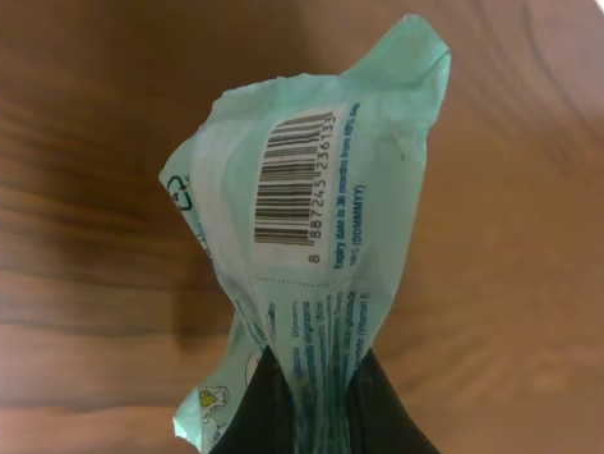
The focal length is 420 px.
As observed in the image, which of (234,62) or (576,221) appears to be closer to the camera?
(234,62)

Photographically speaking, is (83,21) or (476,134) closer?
(83,21)

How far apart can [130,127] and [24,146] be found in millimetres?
32

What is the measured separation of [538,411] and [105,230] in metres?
0.39

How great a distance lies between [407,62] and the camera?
9.1 centimetres

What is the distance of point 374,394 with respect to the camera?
0.07 metres

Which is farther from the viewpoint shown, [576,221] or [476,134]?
[576,221]

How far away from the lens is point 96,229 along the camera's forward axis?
139 millimetres

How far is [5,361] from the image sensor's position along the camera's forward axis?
4.99 inches

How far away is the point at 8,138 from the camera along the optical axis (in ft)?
0.40

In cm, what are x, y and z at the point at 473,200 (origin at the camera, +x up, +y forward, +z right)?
(1.8, 27.3, 11.3)

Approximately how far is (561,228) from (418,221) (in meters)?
0.20

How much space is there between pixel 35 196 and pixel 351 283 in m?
0.11

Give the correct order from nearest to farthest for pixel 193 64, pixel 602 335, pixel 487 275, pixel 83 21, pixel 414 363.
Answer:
pixel 83 21
pixel 193 64
pixel 414 363
pixel 487 275
pixel 602 335

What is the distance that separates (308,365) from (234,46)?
0.13m

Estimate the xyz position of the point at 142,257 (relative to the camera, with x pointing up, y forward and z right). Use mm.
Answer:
(-11, 149, -57)

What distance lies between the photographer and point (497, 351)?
0.31 meters

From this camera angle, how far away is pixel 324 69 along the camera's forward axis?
190 mm

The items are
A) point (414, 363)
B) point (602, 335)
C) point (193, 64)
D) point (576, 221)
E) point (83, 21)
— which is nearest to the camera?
point (83, 21)

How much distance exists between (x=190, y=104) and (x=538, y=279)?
1.042ft

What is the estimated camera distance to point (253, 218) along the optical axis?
0.08 metres

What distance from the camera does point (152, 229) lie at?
150 millimetres

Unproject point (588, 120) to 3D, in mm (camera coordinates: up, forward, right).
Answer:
(98, 378, 265)
